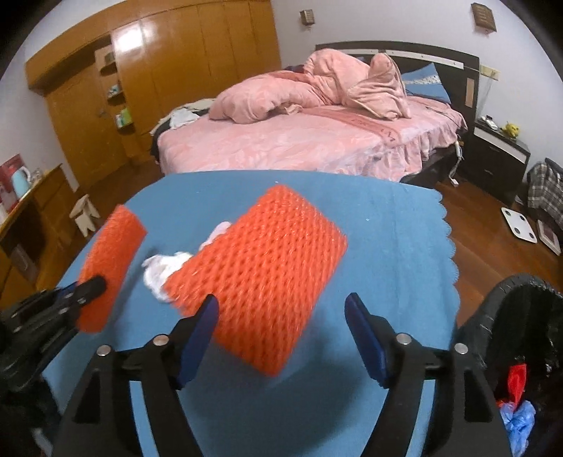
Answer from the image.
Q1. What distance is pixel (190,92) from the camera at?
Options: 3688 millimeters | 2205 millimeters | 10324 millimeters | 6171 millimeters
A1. 2205 millimeters

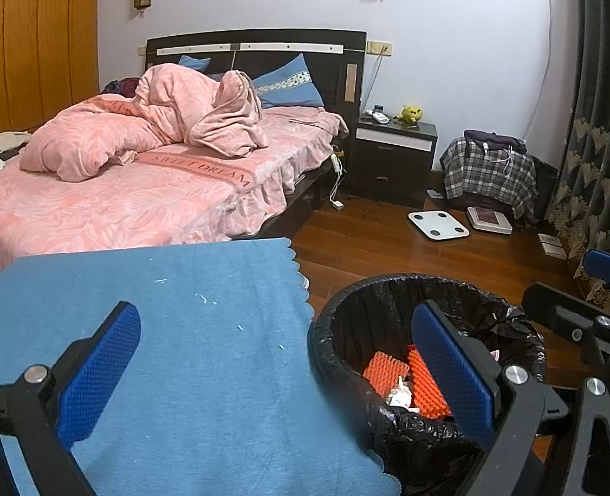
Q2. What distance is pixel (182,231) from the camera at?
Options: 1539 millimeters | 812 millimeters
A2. 812 millimeters

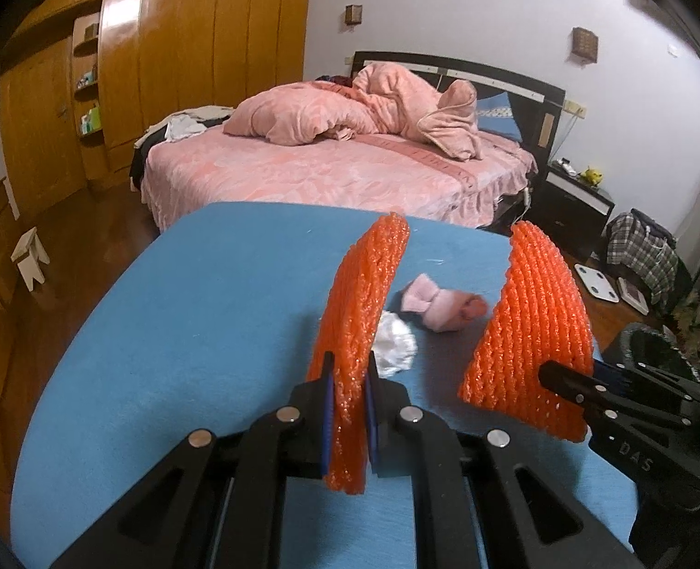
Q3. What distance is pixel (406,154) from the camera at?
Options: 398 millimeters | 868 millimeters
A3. 868 millimeters

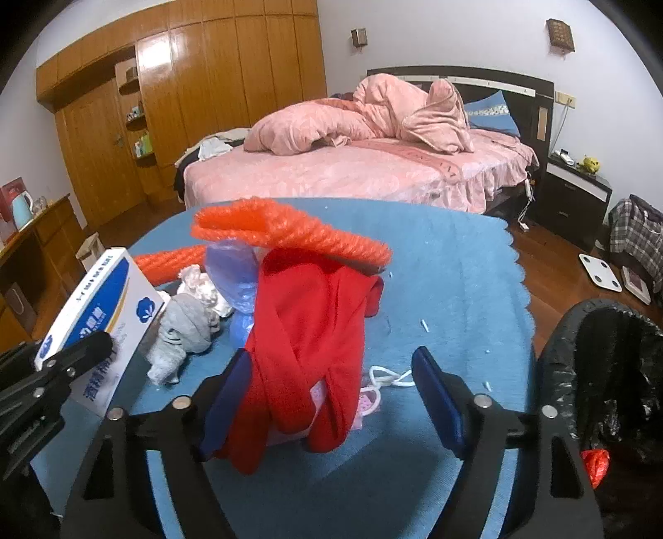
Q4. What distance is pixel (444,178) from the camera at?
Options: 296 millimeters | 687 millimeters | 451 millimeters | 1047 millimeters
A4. 687 millimeters

